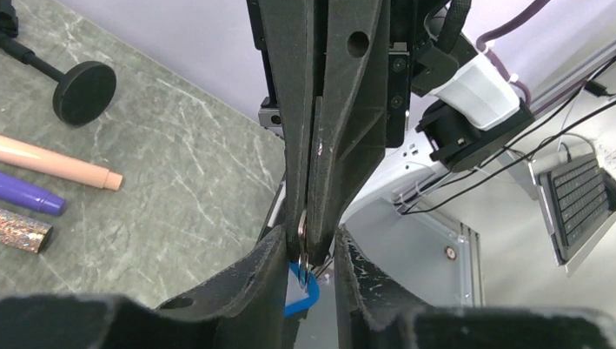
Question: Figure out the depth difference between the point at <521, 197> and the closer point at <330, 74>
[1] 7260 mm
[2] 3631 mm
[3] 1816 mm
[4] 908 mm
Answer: 4

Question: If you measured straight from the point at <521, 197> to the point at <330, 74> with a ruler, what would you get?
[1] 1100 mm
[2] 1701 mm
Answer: 1

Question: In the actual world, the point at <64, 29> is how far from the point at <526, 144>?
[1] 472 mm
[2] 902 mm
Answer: 2

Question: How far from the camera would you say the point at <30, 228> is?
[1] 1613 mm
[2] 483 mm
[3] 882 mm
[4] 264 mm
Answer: 2

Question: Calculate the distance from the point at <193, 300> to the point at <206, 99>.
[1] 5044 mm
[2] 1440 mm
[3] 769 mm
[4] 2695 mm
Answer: 3

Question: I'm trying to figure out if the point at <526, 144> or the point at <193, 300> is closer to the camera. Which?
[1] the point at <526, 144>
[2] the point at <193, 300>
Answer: 2

